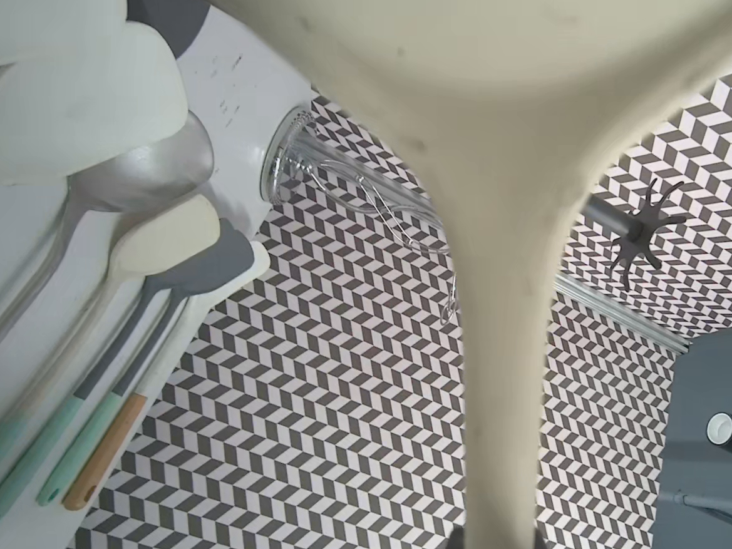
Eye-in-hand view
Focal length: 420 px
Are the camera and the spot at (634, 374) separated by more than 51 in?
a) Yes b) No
b
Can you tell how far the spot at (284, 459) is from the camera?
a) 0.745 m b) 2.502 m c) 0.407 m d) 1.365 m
a
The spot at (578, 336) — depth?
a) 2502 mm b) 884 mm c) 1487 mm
b
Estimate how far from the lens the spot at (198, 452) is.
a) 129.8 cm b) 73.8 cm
b
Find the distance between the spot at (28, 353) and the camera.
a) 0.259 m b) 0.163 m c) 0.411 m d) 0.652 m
c
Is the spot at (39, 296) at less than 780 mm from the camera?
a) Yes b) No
a
